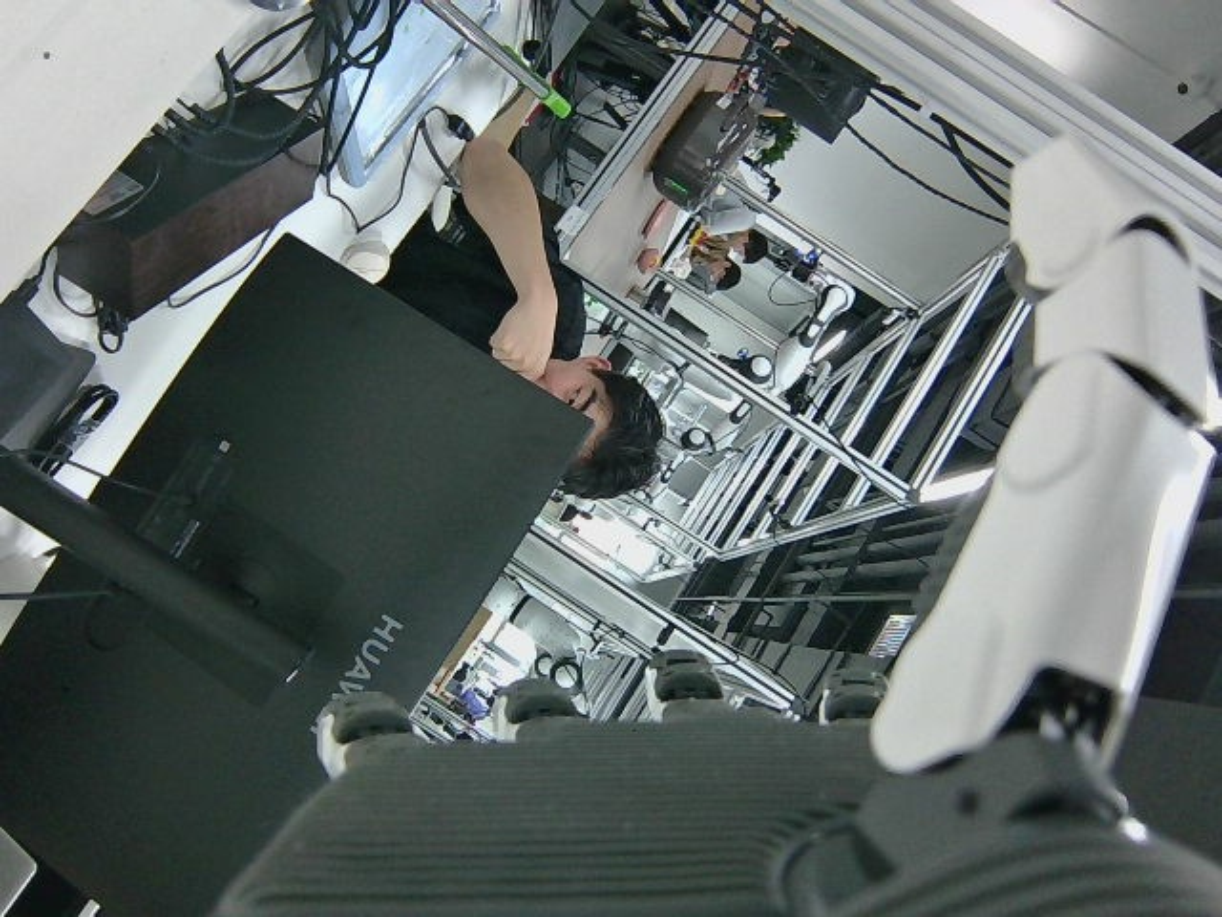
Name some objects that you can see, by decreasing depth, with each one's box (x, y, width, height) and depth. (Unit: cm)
black cable: [32, 384, 88, 92]; 80.0 cm
black cable: [94, 298, 36, 55]; 74.7 cm
black computer monitor: [0, 237, 588, 680]; 70.2 cm
black cable: [0, 246, 53, 63]; 64.8 cm

